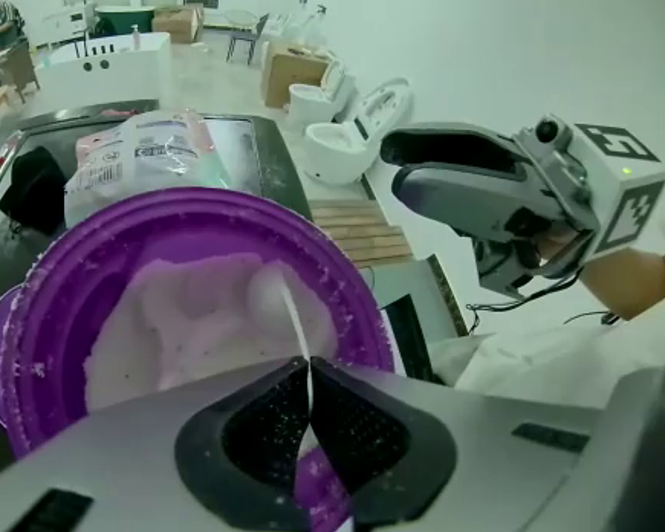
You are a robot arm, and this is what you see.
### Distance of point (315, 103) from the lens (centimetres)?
193.8 cm.

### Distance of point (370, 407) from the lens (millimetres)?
69 mm.

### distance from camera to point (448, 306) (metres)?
1.370 m.

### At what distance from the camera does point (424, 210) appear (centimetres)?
12.3 cm.

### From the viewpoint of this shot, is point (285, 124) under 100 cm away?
No.

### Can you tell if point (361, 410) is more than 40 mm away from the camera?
Yes.

